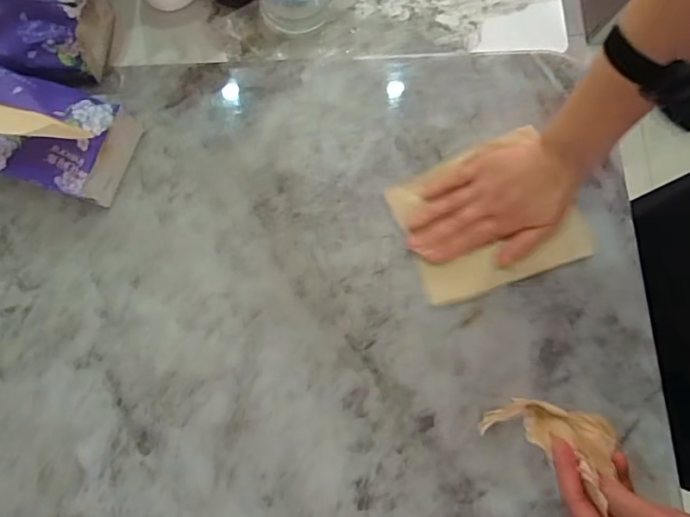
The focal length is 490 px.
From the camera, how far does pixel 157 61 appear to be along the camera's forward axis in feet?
1.76

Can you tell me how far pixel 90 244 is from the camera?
50.4 centimetres

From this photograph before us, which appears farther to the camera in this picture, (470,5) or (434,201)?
(470,5)

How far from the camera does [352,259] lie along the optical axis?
52.0cm

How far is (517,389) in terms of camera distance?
515 mm

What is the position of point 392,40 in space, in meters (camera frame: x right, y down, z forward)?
(0.056, -0.257, 0.570)

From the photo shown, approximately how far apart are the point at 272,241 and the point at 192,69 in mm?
219

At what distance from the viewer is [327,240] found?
1.705 feet

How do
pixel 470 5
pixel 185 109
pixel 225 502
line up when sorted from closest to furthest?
pixel 225 502 < pixel 185 109 < pixel 470 5

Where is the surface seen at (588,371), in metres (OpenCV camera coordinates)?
(0.247, 0.114, 0.521)

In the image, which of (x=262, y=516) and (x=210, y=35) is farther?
(x=210, y=35)

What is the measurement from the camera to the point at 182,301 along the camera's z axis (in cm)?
50.4

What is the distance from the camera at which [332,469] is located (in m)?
0.49

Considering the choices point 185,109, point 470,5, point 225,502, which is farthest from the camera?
point 470,5

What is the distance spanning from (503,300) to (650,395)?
0.560ft

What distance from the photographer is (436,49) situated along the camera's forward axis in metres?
0.57

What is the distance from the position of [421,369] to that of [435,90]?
30.6 centimetres

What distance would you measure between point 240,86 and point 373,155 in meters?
0.17

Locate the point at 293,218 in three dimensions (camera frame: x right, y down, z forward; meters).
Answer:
(-0.055, -0.043, 0.523)

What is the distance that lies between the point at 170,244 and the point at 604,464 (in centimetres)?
43.9

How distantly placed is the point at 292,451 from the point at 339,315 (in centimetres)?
14.0

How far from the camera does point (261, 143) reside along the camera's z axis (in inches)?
20.80

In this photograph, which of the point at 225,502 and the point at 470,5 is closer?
the point at 225,502
